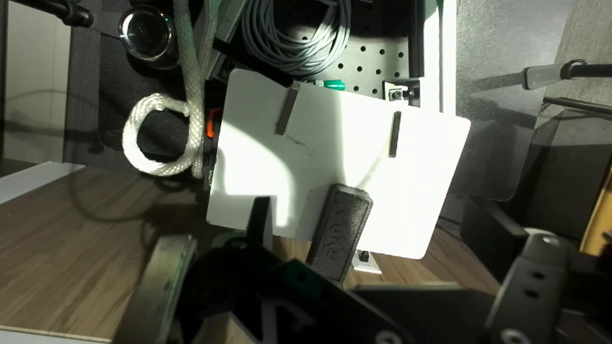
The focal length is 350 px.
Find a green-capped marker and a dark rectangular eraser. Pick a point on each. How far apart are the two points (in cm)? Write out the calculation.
Green-capped marker: pixel (334, 84), depth ≈ 44.7 cm
Dark rectangular eraser: pixel (340, 230), depth ≈ 43.9 cm
Gap across the image ≈ 18.4 cm
Depth gap = 44.7 - 43.9 = 0.8 cm
Total distance = √(gap across the image² + depth gap²) = √(18.4² + 0.8²) = 18.4 cm
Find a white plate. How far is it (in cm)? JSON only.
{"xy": [411, 200], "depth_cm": 46.5}
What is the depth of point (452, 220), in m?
1.53
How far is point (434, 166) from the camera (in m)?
0.45
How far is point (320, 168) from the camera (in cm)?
44.3
